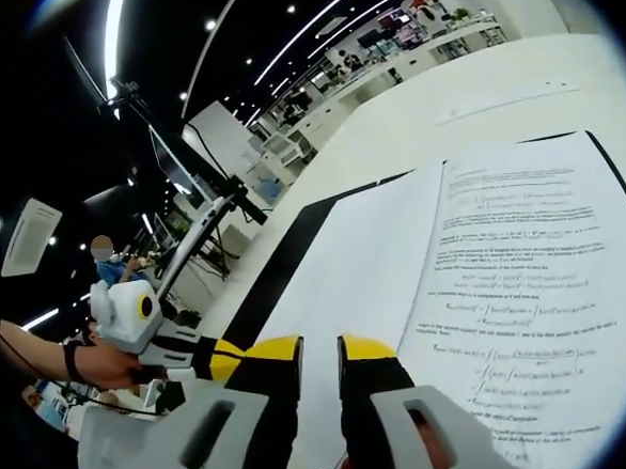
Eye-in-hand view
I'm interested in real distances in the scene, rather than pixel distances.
[request] Pixel 239,95 from pixel 380,341, distance? Round it. Reply in plain English.
[reply] Just about 602 centimetres.
[request] What distance is pixel 239,95 from the camera at? Round it. Reply in plain English.
[reply] Somewhere near 464 centimetres.
[request] How far does the camera sit from pixel 380,341? Round it. Reply in plain English.
[reply] It's 14 centimetres away.
[request] Find out if pixel 170,266 is farther than 90 centimetres from the camera
Answer yes or no.
[reply] No
[request] I'd like the distance from the camera to pixel 301,182. Round it. Reply in plain English.
[reply] About 61 centimetres.
